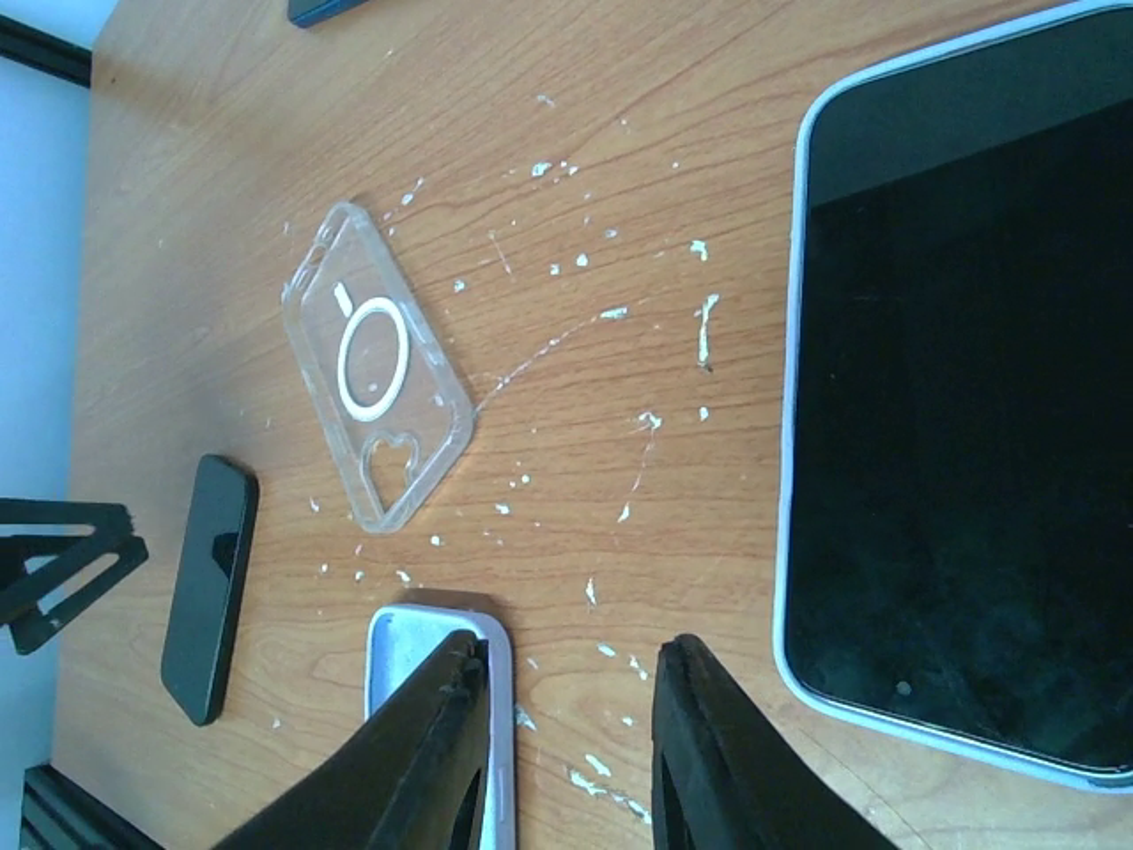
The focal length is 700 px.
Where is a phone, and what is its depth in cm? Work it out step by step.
Position in the image: (225, 491)
Opposite edges: (186, 714), (232, 463)
Size in the image = sqrt((232 - 186)^2 + (714 - 463)^2) = 255 px
Real size: about 15.2 cm
Distance from the camera = focal length * real size / size in the image = 700 * 15.2 / 255 = 41.7 cm
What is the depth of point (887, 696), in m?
0.15
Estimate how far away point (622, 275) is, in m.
0.22
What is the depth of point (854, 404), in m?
0.16
